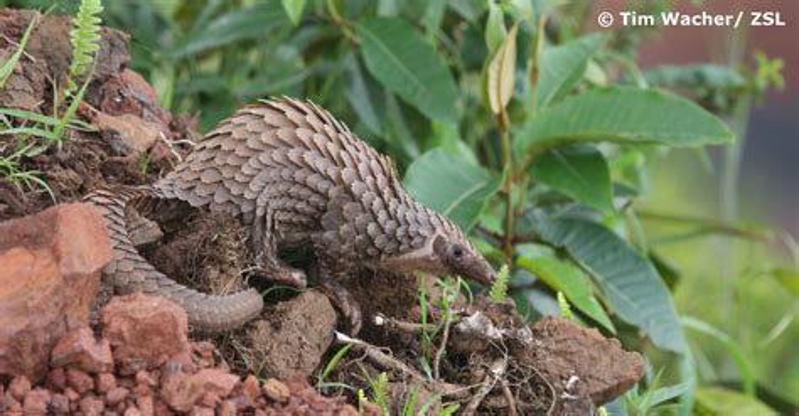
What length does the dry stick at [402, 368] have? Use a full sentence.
A ruler laid along the dry stick at [402, 368] would read about 0.15m.
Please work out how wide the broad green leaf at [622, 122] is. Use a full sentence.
The broad green leaf at [622, 122] measures 0.08m across.
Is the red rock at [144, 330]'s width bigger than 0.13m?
no
